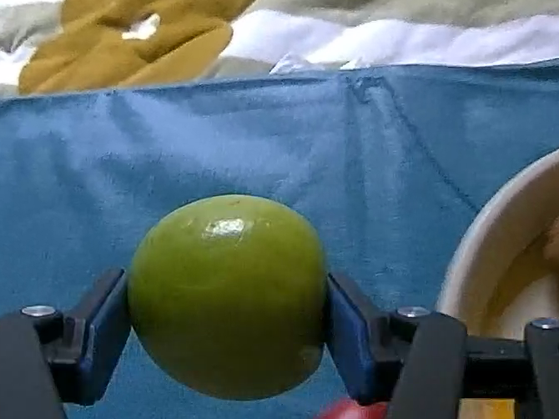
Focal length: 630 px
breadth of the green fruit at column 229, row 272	4.0 centimeters.
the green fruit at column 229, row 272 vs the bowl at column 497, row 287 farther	The bowl.
